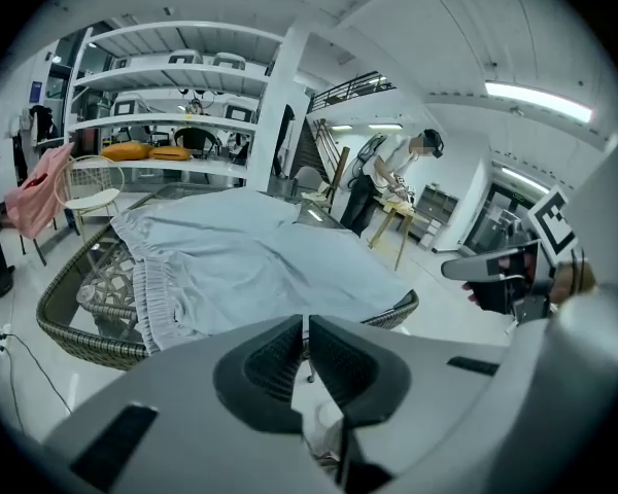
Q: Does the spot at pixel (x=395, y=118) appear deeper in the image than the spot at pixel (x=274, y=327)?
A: Yep.
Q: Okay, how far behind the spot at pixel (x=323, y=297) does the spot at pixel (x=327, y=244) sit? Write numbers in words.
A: Fifteen centimetres.
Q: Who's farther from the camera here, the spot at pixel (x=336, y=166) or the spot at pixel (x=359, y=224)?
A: The spot at pixel (x=336, y=166).
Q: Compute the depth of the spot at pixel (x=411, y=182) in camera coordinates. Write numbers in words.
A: Three hundred thirty-six centimetres.
